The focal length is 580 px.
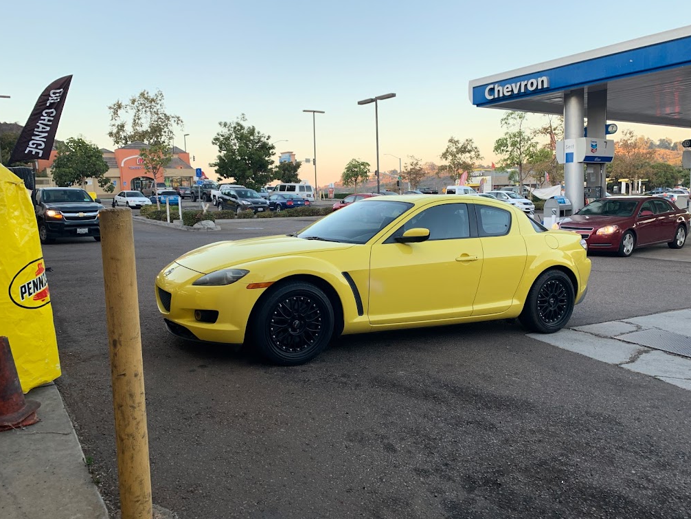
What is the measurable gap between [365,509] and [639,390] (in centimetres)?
287

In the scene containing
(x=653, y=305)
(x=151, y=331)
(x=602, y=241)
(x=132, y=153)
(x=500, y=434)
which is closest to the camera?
(x=500, y=434)

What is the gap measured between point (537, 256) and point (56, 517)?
5006mm

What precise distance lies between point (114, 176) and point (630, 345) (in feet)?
271

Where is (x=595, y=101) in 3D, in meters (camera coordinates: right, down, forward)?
(8.59, -5.44, 19.83)

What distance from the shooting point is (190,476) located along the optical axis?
123 inches

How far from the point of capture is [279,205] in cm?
3938

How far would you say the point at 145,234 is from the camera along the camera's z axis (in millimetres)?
20489

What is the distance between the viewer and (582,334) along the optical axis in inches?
250

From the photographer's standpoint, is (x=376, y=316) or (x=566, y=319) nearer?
(x=376, y=316)

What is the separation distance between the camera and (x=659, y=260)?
12.8m

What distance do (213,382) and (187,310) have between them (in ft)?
2.24

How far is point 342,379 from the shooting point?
472 centimetres

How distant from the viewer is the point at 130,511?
2.52 meters

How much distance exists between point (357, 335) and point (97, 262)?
308 inches

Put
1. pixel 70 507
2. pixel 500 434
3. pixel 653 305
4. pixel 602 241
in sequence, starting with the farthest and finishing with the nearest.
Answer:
1. pixel 602 241
2. pixel 653 305
3. pixel 500 434
4. pixel 70 507

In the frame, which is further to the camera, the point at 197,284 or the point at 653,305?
the point at 653,305

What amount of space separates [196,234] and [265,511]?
19.0 metres

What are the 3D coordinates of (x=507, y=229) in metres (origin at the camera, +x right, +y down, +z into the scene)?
(1.73, -0.32, 6.17)

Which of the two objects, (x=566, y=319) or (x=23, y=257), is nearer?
(x=23, y=257)

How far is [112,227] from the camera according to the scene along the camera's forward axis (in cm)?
237

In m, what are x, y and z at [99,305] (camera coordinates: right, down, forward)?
(-3.19, 0.60, 7.45)

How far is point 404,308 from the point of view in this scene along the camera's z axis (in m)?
5.44
